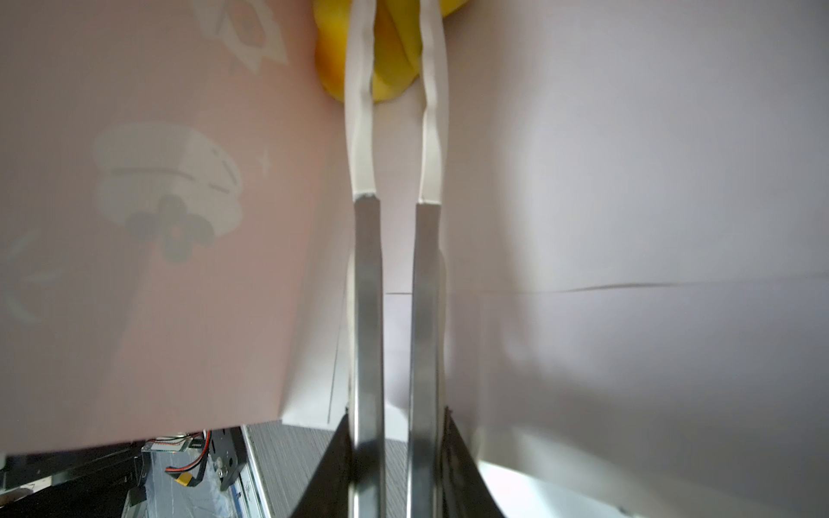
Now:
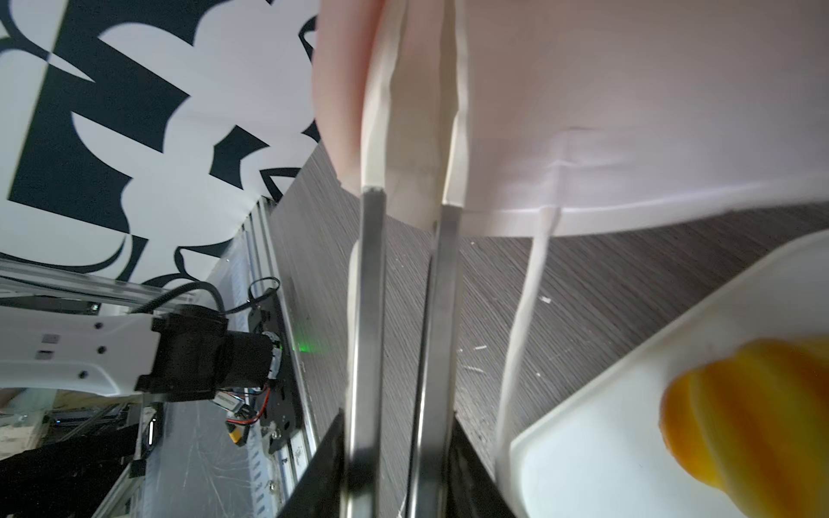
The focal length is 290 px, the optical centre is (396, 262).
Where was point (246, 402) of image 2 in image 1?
[193, 439]
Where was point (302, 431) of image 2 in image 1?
[248, 465]
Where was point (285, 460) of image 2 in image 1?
[239, 494]
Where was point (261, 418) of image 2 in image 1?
[210, 452]
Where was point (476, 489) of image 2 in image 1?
on the gripper
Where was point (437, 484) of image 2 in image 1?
on the gripper
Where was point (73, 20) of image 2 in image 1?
out of view
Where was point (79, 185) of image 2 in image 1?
out of view
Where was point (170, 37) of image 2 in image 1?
out of view
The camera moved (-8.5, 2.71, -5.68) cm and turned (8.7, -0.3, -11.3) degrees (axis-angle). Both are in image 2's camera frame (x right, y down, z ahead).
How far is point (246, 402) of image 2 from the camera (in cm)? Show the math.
Same point in image 1: (193, 439)
Lens distortion: small, but non-square pixels can throw off triangulation
Depth ≈ 37.0 cm
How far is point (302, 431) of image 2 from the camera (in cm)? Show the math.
Same point in image 1: (248, 465)
Lens distortion: small, but non-square pixels can throw off triangulation
Depth ≈ 32.6 cm
